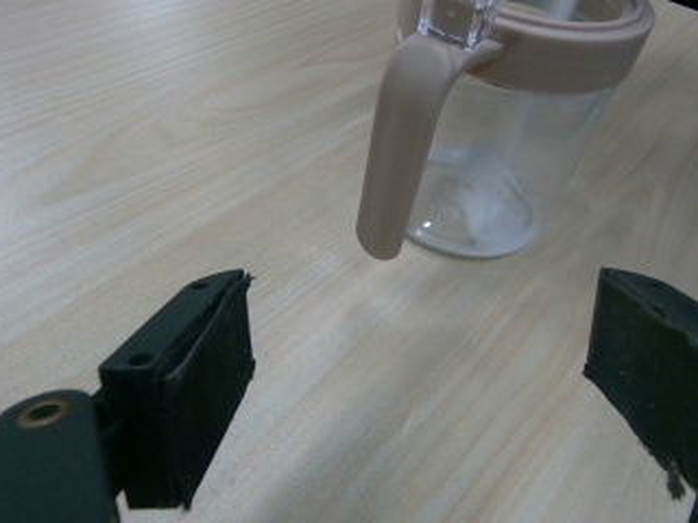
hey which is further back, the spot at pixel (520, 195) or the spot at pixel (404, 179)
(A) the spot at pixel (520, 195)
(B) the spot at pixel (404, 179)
(A) the spot at pixel (520, 195)

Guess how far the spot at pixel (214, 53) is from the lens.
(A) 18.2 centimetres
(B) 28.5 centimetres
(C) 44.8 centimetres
(B) 28.5 centimetres

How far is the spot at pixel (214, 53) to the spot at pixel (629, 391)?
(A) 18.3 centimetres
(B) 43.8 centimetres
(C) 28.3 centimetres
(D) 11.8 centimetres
(C) 28.3 centimetres

